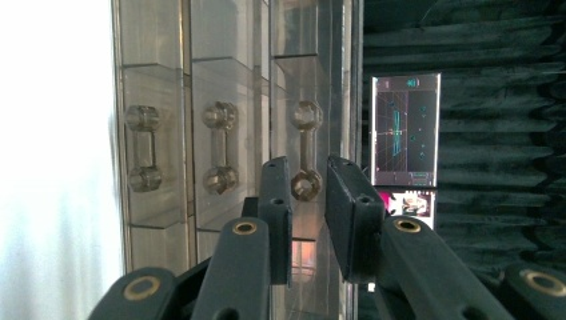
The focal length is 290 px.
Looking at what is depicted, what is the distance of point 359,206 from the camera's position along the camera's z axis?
72mm

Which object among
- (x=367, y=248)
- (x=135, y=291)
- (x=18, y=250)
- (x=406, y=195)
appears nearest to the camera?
(x=135, y=291)

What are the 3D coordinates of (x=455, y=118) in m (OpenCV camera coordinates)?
(1.081, -0.261, 1.798)

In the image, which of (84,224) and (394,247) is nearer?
(394,247)

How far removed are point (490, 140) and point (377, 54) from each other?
2.890ft

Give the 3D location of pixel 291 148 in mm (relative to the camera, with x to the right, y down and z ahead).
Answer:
(3, -4, 94)

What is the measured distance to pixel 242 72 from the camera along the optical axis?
0.09 m

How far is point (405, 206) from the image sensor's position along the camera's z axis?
1.54 metres

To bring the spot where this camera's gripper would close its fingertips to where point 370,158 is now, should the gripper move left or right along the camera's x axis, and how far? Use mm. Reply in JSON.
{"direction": "right", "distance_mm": 480}

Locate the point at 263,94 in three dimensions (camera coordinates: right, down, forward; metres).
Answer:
(-0.006, -0.021, 0.093)

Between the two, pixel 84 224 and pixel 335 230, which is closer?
pixel 335 230

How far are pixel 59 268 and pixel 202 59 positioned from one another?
0.310 feet

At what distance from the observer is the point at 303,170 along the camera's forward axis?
9.3 centimetres

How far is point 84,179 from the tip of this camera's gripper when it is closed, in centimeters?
8.9

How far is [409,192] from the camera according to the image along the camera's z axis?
5.039ft

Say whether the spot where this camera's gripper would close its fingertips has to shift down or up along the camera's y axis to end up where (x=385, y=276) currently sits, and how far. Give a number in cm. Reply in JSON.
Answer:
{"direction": "down", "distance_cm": 2.0}

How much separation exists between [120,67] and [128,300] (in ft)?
0.28

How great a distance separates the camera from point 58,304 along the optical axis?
10.8 cm

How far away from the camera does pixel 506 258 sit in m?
1.80

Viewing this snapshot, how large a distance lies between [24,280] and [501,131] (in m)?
2.20

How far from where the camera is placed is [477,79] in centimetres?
175.9

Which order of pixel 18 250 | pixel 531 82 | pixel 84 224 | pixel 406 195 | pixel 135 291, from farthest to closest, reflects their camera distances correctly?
pixel 531 82, pixel 406 195, pixel 84 224, pixel 18 250, pixel 135 291

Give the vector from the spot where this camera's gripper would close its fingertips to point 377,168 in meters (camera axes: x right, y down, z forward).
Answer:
(0.513, 0.042, 1.486)

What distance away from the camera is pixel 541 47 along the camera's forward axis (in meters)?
1.69

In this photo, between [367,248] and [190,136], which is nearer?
[367,248]

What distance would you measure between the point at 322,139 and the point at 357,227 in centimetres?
3.0

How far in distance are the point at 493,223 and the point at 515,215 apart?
0.446 ft
